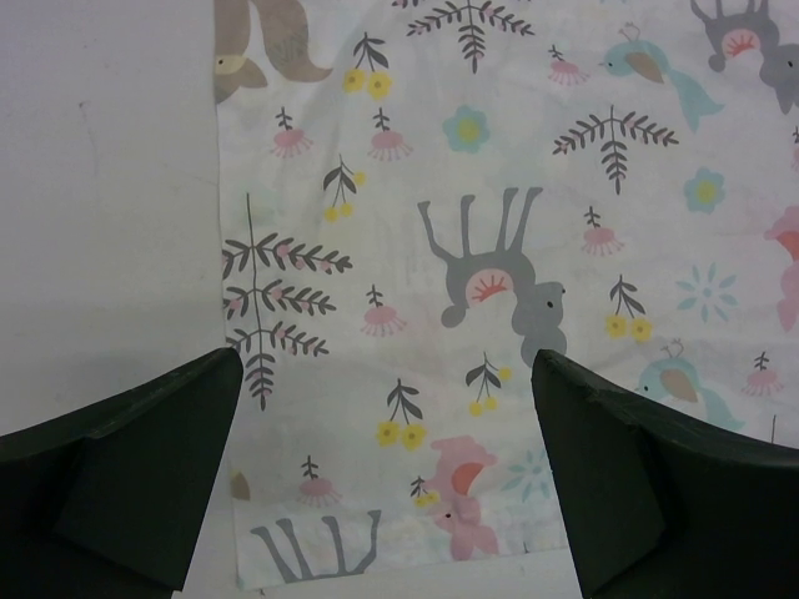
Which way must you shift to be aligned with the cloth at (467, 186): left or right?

Right.

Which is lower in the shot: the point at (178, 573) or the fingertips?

The point at (178, 573).

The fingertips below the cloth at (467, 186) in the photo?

Yes.

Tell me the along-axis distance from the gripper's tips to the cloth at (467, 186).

~14.5 cm.

